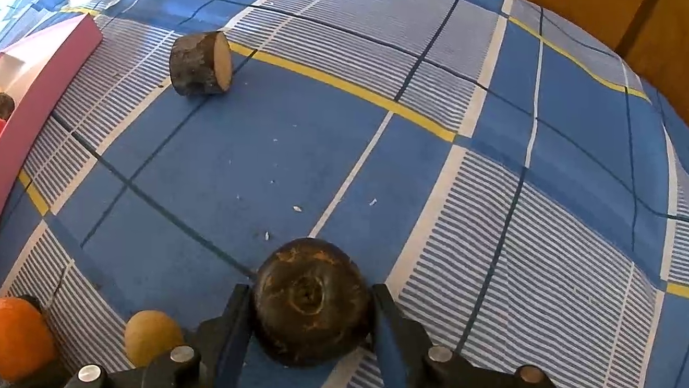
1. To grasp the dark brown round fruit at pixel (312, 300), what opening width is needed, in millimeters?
39 mm.
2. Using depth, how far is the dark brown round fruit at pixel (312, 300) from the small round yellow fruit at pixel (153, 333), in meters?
0.06 m.
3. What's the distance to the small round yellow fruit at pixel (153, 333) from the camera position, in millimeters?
100 mm.
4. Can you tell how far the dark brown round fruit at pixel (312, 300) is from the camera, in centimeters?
10 cm.
